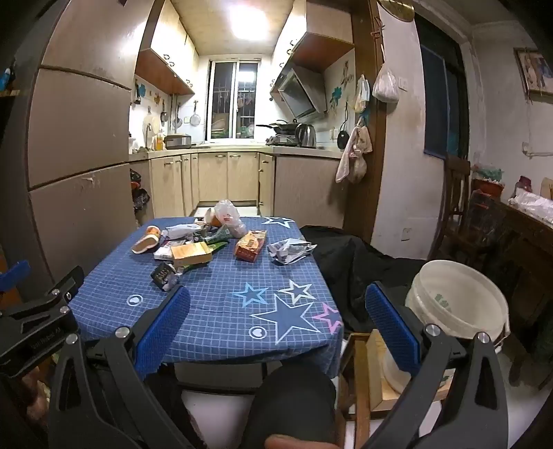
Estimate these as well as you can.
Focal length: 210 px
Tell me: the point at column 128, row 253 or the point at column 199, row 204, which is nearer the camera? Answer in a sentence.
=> Pretty sure it's the point at column 128, row 253.
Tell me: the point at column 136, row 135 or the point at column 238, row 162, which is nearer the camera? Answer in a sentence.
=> Pretty sure it's the point at column 136, row 135.
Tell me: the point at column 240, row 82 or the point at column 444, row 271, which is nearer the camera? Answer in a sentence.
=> Pretty sure it's the point at column 444, row 271.
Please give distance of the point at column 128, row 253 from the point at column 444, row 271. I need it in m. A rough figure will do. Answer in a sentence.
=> The distance is about 0.8m.
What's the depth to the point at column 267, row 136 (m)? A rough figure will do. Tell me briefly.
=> Depth: 2.9m.
